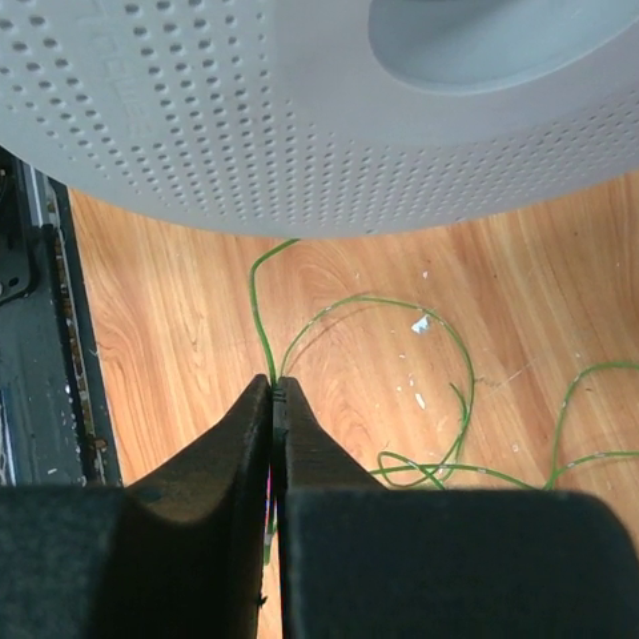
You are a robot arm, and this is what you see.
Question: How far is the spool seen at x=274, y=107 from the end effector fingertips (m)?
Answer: 0.071

